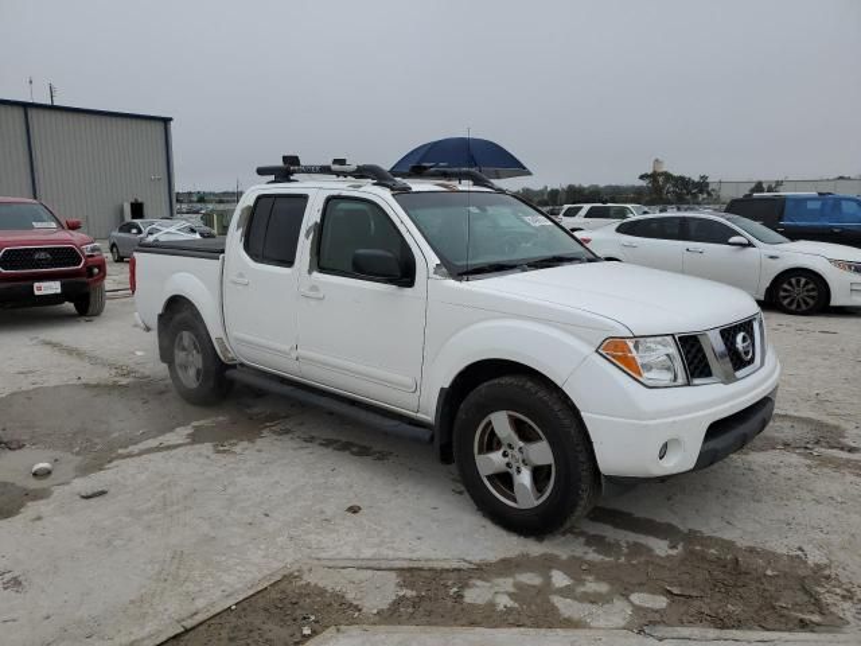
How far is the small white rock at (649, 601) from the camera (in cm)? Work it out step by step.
Opposite edges: (628, 598), (668, 603)
Real span ≈ 17.1 cm
Apparent span = √((668 − 628)² + (603 − 598)²) = 40 px
Focal length ≈ 700 px
Depth = focal length × real span ÷ apparent span = 700 × 17.1 ÷ 40 = 299.3 cm
